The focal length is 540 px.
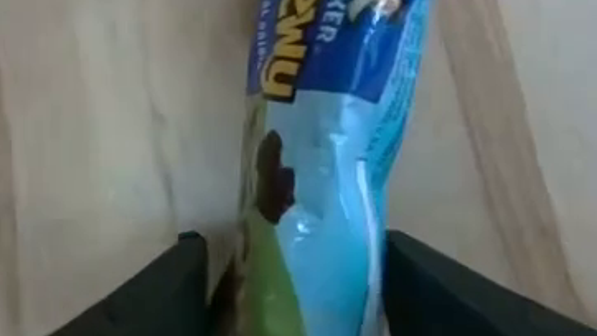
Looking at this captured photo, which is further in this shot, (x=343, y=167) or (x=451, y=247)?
(x=451, y=247)

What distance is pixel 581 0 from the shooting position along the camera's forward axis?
107mm

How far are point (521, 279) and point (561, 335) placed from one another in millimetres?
41

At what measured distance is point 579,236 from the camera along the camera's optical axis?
0.349 ft

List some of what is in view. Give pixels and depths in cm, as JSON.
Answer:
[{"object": "bright blue granola bar", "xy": [332, 158], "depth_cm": 7.9}]

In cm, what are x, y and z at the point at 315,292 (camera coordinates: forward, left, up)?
(8.1, -0.2, -1.9)

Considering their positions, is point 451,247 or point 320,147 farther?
point 451,247

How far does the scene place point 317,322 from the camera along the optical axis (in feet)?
0.266

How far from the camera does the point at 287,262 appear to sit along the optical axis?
0.080 metres

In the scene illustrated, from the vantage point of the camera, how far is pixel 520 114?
0.107 meters

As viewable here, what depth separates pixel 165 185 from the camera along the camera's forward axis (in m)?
0.110

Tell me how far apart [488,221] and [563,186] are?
1.5cm

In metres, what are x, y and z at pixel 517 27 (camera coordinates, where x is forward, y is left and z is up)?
(0.108, -0.042, 0.027)

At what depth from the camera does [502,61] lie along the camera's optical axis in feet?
0.353

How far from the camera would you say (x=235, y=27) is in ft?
0.360

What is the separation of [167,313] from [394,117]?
1.75 inches

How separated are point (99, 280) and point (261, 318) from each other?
0.045m
